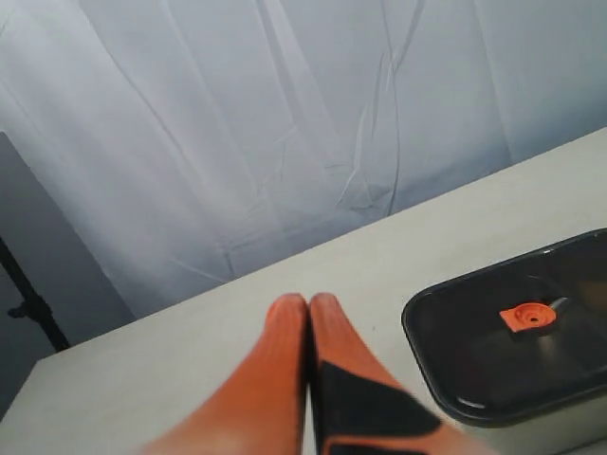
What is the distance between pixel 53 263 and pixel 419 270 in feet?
1.944

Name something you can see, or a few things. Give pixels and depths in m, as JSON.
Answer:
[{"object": "dark stand", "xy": [28, 308], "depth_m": 0.773}, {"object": "lid", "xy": [474, 332], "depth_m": 0.368}]

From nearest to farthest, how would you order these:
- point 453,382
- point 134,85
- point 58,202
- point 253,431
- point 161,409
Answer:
point 253,431
point 453,382
point 161,409
point 134,85
point 58,202

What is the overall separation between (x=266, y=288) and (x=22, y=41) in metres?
0.476

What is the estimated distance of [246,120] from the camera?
0.713 meters

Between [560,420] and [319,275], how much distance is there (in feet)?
1.255

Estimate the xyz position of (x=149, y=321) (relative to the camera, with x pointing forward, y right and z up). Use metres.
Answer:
(0.719, -0.234, -0.177)

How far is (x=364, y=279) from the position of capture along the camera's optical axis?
606 millimetres

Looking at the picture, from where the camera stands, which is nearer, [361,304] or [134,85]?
[361,304]

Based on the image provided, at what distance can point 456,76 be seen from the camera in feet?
2.387

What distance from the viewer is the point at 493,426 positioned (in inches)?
11.72

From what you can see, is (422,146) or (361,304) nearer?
(361,304)

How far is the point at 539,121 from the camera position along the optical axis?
30.55 inches

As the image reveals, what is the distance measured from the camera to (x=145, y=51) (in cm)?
65.9

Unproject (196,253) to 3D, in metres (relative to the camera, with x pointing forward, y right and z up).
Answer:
(0.794, -0.179, -0.080)

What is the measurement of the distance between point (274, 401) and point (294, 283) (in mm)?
593

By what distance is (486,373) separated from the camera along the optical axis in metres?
0.329

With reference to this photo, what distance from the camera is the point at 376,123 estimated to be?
0.741 m
